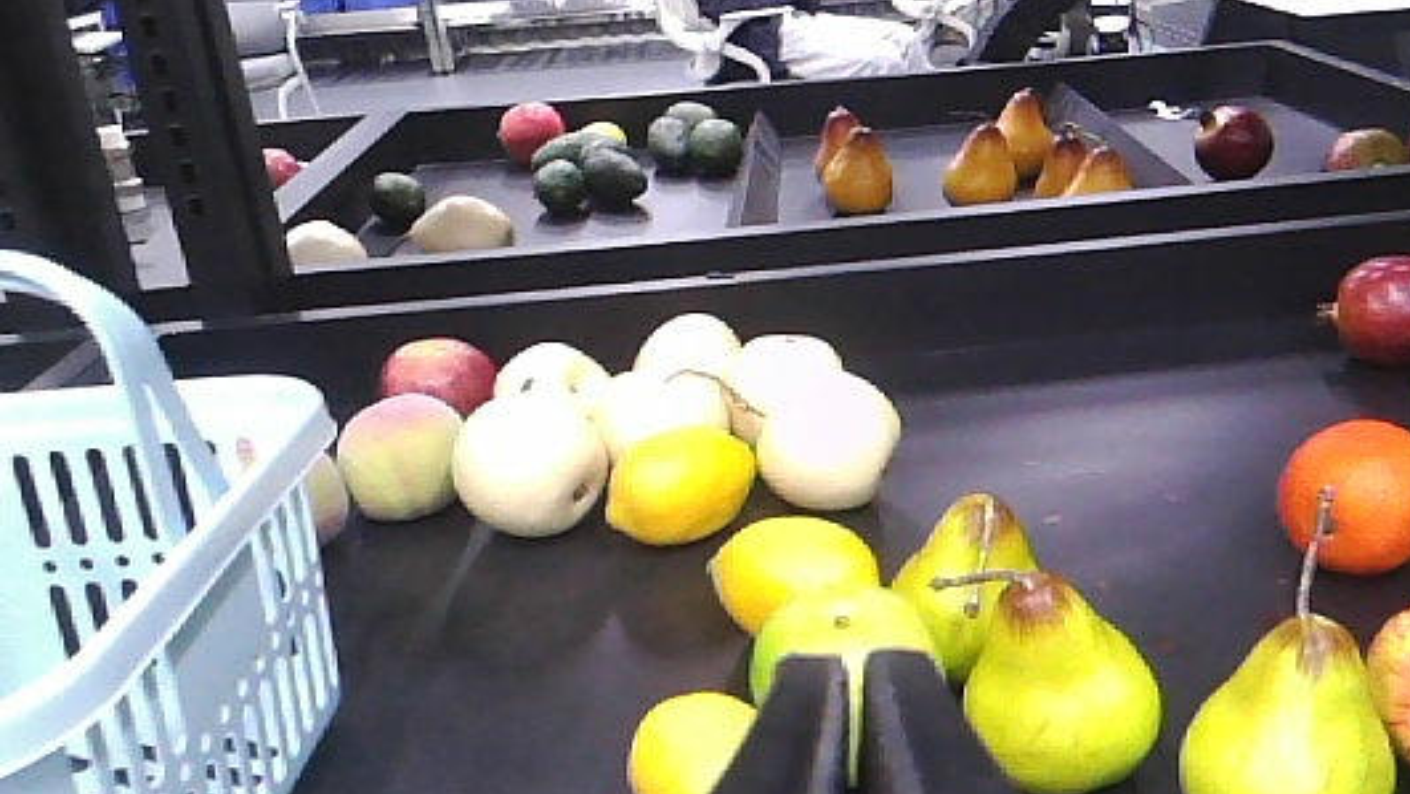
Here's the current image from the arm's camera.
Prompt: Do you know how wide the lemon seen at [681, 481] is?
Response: About 80 millimetres.

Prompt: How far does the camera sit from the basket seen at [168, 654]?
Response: About 440 millimetres.

